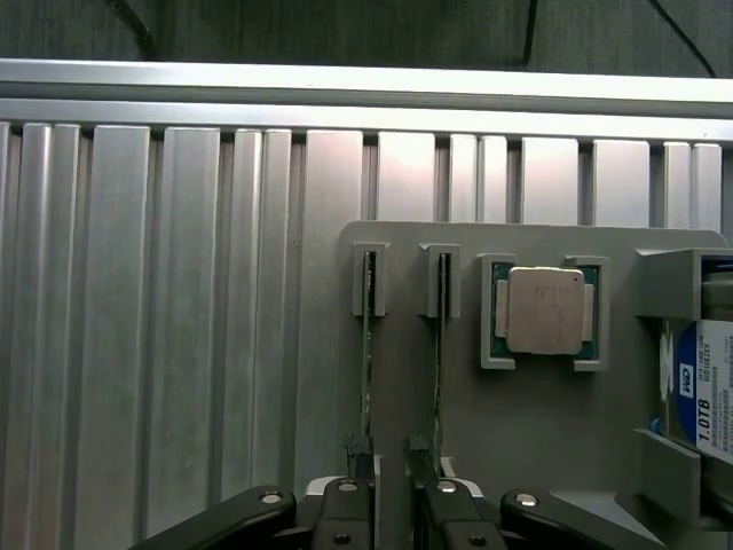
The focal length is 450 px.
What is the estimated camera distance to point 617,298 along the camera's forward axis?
0.239 m

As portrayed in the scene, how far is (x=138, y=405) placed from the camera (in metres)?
0.244

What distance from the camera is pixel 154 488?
0.242 metres

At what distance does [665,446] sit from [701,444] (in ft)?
0.056

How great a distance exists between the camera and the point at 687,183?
0.813ft

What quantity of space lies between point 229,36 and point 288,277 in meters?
1.105

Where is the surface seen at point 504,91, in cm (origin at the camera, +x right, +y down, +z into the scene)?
(7.8, -10.6, 25.1)

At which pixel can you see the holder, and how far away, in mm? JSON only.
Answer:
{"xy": [527, 425], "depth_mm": 236}

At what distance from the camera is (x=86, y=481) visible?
243 millimetres

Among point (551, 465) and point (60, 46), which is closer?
point (551, 465)

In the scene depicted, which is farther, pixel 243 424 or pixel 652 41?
pixel 652 41

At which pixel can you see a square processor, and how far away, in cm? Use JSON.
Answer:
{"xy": [546, 311], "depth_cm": 22.4}

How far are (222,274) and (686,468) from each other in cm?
24.6

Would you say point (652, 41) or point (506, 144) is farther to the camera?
point (652, 41)

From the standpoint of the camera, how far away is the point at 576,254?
0.240 metres

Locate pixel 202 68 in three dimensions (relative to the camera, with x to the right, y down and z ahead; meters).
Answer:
(-0.092, -0.119, 0.251)

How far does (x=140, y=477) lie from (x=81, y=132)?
19.5cm

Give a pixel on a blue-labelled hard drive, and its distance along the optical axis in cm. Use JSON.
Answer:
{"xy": [709, 395], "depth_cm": 19.7}

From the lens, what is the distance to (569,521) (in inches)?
3.68

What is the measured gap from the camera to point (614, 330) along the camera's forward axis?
239 mm
